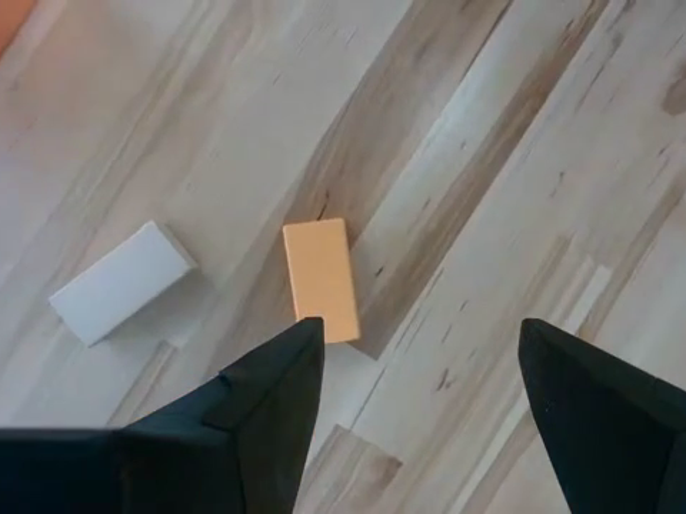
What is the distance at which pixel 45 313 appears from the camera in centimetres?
23.7

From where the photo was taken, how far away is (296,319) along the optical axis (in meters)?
0.228

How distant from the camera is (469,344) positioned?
24.4cm

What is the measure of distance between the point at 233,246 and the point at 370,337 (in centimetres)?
8.4

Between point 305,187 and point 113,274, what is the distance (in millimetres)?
99

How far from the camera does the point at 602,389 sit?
0.228 ft

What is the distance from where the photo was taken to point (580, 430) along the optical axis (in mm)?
76

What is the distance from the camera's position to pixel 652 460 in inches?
2.30

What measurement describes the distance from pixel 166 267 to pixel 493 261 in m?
0.165

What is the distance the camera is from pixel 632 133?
0.243 meters

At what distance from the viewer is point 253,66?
236 millimetres

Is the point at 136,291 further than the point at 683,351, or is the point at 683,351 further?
the point at 683,351

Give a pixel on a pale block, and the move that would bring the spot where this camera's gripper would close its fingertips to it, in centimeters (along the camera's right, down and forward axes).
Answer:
(122, 280), offset (-12.4, -0.9, 12.1)

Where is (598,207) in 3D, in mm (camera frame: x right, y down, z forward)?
(141, -27, 244)

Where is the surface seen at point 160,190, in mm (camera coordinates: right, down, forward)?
(-89, -33, 237)

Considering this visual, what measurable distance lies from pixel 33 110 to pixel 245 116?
3.86 inches

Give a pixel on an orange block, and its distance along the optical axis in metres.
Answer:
(320, 280), 0.227 metres
